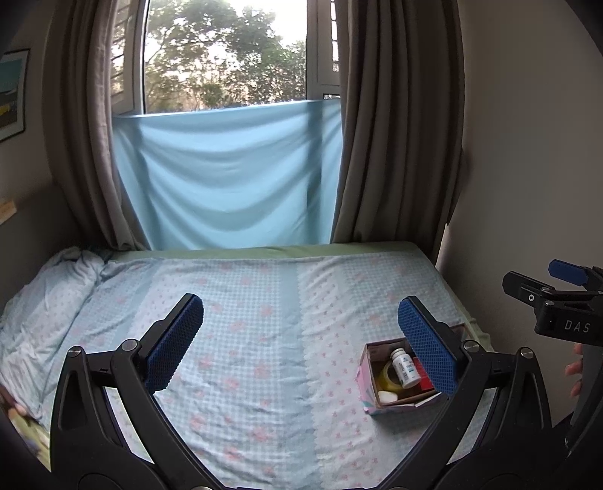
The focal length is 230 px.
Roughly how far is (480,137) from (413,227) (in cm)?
57.5

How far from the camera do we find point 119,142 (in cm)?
92.0

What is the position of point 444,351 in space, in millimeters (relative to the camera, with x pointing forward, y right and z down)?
(70, 57, 46)

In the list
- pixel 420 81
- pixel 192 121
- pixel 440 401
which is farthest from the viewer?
pixel 192 121

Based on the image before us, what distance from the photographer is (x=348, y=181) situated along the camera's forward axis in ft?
3.18

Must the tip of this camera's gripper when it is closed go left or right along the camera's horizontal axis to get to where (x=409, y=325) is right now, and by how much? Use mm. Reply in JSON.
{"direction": "right", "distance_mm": 57}

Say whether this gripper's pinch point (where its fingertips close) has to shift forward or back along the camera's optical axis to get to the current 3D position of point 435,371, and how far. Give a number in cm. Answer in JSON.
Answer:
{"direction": "back", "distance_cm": 5.7}

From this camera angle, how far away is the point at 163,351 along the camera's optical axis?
7.4 centimetres

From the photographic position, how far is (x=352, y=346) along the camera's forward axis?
2.152ft

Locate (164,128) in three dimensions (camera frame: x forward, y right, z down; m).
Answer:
(0.946, -0.700, -0.548)

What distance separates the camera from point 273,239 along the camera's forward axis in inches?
48.59

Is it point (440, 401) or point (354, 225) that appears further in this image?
point (354, 225)

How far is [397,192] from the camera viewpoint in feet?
3.18

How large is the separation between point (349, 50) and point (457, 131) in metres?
0.59

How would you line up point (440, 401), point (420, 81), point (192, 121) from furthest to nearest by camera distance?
1. point (192, 121)
2. point (420, 81)
3. point (440, 401)

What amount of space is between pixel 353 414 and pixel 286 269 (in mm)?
652

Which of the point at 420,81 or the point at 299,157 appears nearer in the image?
the point at 420,81

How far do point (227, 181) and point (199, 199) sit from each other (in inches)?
7.12

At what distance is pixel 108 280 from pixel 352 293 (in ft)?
3.88

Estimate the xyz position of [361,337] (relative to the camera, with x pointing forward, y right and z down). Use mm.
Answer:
(681, 200, 333)

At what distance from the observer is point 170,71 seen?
0.87m

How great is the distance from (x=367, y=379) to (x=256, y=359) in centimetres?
33.2

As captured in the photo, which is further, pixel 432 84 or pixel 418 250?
pixel 418 250

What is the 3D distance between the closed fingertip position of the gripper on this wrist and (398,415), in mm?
592

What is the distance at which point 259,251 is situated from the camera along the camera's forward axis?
1052mm

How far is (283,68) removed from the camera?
934 mm

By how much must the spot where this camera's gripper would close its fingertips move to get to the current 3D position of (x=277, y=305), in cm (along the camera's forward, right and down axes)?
(69.0, -8.3, 22.3)
